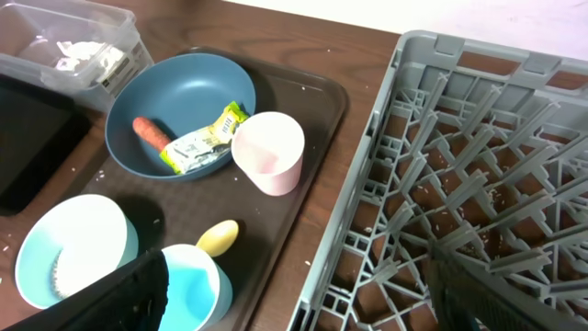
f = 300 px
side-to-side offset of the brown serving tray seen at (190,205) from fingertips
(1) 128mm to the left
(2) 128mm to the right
1
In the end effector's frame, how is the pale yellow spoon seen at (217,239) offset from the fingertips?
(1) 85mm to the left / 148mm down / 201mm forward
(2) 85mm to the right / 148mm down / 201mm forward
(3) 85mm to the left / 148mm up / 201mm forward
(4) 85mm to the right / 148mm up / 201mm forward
1
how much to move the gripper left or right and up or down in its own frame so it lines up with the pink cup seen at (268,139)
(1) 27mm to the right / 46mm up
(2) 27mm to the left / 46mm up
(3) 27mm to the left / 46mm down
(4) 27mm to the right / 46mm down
3
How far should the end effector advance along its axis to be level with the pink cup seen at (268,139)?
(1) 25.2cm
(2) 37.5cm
1
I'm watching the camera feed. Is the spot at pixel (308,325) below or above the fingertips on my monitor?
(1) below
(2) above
1
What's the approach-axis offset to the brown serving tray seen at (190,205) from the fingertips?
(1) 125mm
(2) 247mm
2
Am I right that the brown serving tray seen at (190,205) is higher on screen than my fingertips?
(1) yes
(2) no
1
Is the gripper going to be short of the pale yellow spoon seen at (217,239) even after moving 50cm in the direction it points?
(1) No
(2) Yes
1
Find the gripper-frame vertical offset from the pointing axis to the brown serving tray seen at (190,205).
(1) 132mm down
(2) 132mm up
1
